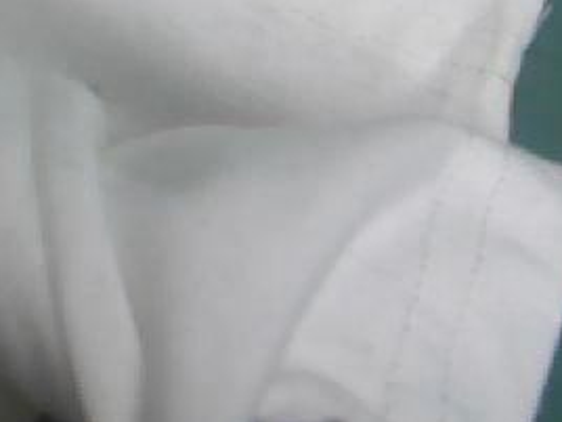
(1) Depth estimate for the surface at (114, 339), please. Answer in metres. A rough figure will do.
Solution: roughly 0.10m
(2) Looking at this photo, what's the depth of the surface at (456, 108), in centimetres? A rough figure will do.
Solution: roughly 17cm
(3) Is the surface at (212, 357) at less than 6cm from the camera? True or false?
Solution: false
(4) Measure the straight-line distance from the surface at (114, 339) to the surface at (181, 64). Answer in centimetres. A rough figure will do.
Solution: roughly 7cm
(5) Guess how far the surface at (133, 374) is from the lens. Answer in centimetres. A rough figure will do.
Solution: roughly 10cm
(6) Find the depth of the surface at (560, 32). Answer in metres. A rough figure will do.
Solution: roughly 0.19m
